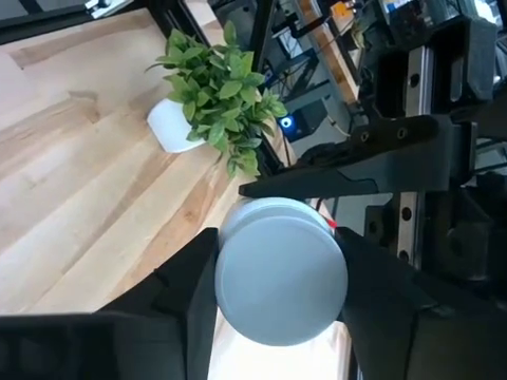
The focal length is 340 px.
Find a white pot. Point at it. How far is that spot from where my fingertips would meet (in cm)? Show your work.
Where the fingertips would meet: at (282, 246), depth ≈ 10.9 cm
White pot: at (169, 125), depth ≈ 40.4 cm
Forward = object depth - fingertip depth = 40.4 - 10.9 = 29.5 cm
Right of the fingertips ≈ -10.4 cm
Down from the fingertips ≈ -9.2 cm
Distance = √(forward² + right² + down²) = √(29.5² + (-10.4)² + (-9.2)²) = 32.6 cm
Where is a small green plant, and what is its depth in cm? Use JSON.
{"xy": [213, 79], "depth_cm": 33.8}
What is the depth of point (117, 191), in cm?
36.0
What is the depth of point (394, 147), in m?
0.138
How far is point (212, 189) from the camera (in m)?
0.490
